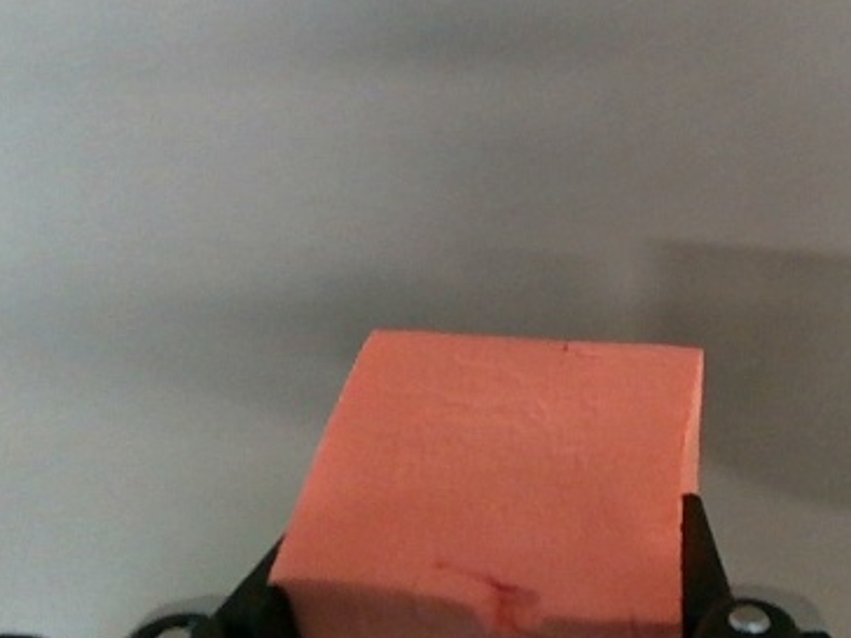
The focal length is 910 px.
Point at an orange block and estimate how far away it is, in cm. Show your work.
Pixel: (480, 555)
Endpoints: (283, 543), (680, 565)
Apparent size = √((680 - 283)² + (565 - 543)²) = 398 px
Physical size ≈ 6.1 cm
Distance from the camera = focal length × physical size / apparent size = 910 × 6.1 / 398 = 13.9 cm
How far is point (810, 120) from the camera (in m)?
0.208
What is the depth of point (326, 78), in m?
0.250
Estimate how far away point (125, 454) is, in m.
0.339
